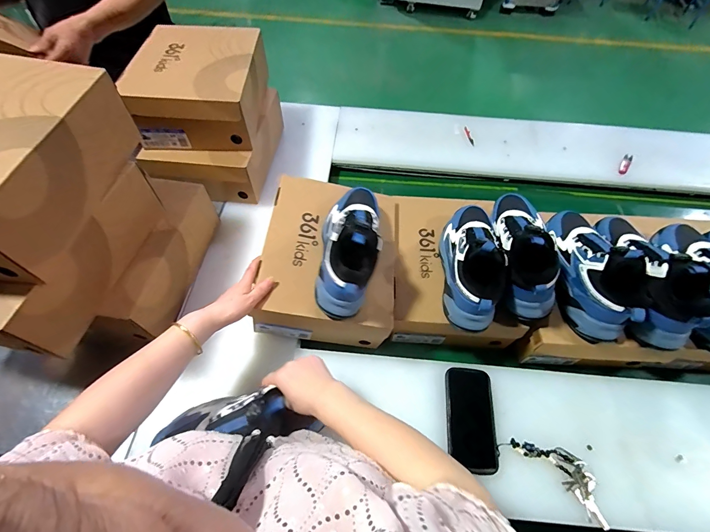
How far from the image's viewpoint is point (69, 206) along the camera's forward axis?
0.464 m

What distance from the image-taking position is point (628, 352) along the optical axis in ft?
2.015

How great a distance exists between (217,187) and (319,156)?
1.004ft

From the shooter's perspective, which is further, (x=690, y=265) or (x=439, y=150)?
(x=439, y=150)

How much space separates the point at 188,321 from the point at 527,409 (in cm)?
59.0

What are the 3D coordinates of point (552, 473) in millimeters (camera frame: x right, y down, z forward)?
(323, 339, 559)

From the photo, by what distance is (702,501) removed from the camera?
0.559m

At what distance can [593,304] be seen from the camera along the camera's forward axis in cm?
57.8

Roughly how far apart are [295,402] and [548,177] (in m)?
0.918

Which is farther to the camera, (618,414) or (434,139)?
(434,139)

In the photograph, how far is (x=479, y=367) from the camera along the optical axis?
2.115ft

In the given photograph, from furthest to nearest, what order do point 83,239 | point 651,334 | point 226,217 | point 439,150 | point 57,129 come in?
point 439,150 > point 226,217 > point 651,334 > point 83,239 > point 57,129

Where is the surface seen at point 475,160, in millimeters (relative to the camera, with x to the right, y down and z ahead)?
(348, -307, 987)

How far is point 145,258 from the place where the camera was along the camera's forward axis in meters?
0.613

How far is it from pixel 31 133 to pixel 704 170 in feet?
4.981

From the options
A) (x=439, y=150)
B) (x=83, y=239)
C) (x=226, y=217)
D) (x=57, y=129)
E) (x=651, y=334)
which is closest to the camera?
(x=57, y=129)

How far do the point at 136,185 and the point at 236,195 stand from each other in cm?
25.4

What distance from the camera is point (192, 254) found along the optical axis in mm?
698

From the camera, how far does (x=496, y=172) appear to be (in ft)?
3.217

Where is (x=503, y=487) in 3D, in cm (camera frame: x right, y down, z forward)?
(23.7, 35.3, 54.3)

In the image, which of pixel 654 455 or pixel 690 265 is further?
pixel 654 455

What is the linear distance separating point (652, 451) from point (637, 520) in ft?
0.400

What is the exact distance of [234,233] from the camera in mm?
811
